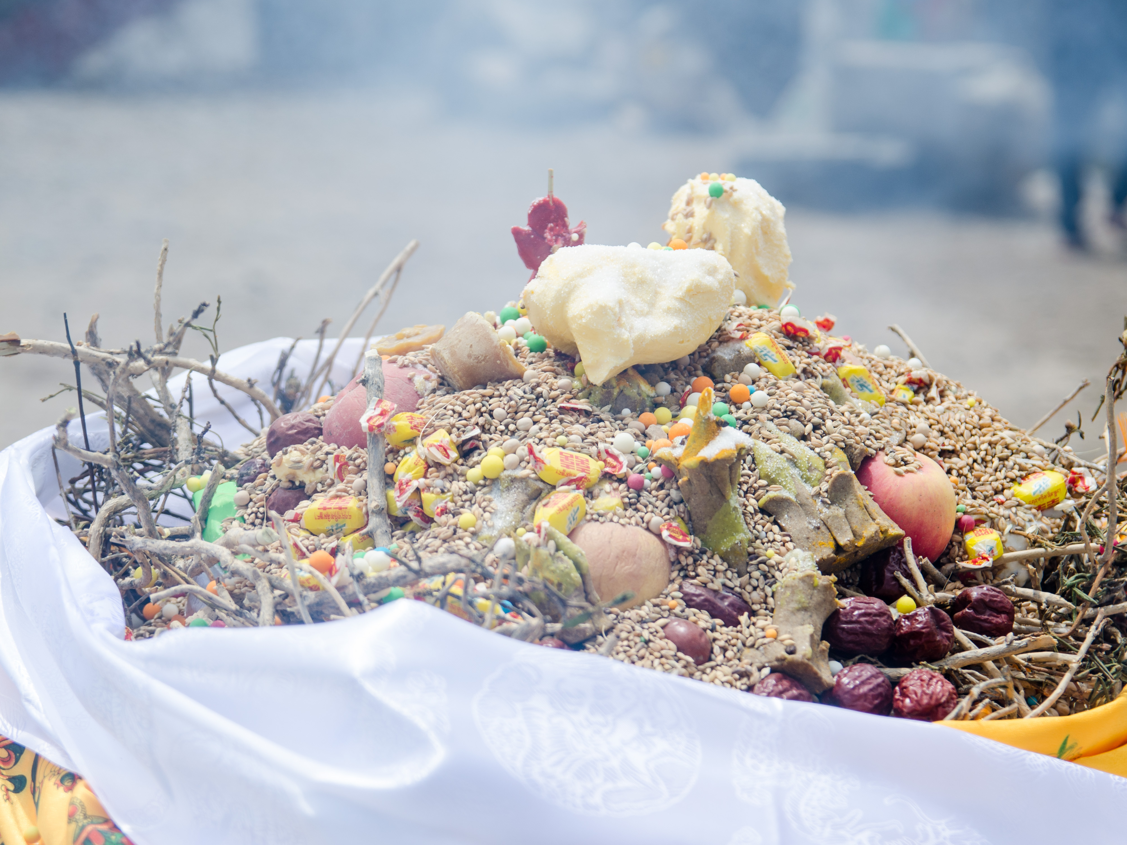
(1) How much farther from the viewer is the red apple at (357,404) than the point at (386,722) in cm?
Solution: approx. 21.5cm
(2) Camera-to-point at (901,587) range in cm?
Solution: approx. 73.8cm
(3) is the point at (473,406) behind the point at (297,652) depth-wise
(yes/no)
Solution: yes
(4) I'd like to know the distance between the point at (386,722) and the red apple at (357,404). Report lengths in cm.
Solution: approx. 27.7cm
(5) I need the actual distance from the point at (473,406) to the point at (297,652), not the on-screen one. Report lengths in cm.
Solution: approx. 22.0cm
